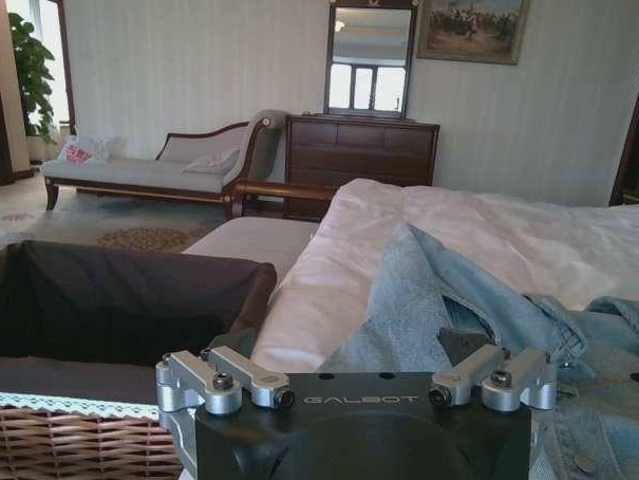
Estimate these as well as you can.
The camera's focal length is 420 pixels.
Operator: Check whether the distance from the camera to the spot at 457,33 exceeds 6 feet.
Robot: yes
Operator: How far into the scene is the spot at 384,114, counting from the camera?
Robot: 11.6 feet
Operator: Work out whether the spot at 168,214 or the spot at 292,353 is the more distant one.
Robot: the spot at 168,214
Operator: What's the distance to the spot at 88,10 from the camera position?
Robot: 11.7 feet
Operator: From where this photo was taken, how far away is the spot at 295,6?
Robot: 11.2 feet
